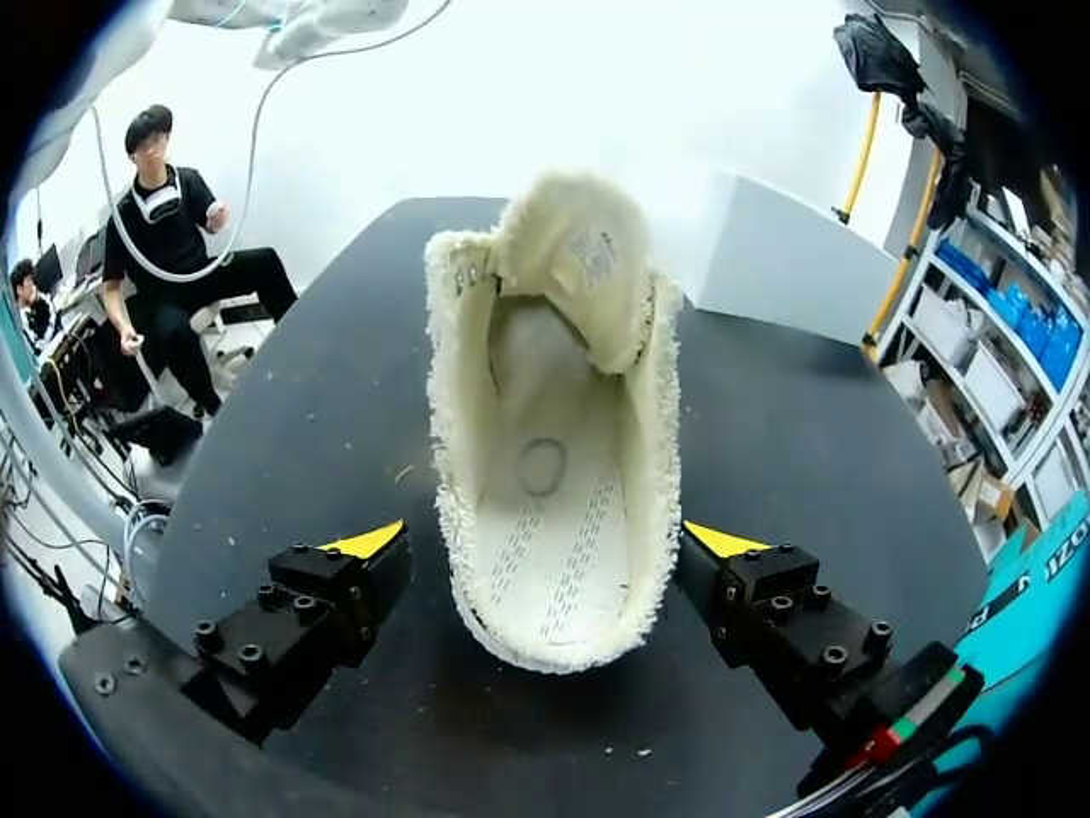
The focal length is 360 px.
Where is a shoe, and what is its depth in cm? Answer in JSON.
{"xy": [554, 426], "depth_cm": 17.3}
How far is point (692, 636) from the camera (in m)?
0.119
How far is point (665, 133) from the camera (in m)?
1.096
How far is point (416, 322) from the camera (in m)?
0.251
